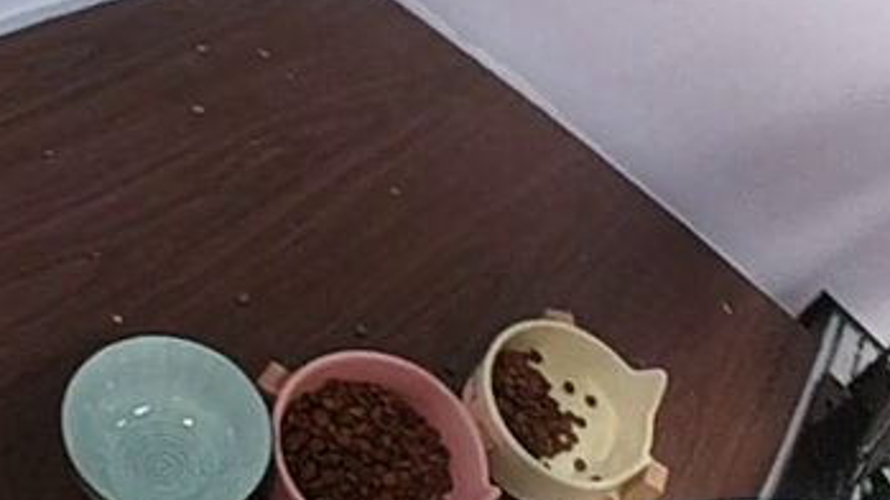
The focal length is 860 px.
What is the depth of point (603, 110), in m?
0.889
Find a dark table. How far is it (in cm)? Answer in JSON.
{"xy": [128, 167], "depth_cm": 62.5}
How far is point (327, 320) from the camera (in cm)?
58.3
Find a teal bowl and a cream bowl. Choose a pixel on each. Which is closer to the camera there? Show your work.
Teal bowl: pixel (164, 429), depth ≈ 45.1 cm
Cream bowl: pixel (592, 422), depth ≈ 55.5 cm
Depths: 45.1 < 55.5
Closer to the camera: teal bowl
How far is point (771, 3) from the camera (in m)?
0.726
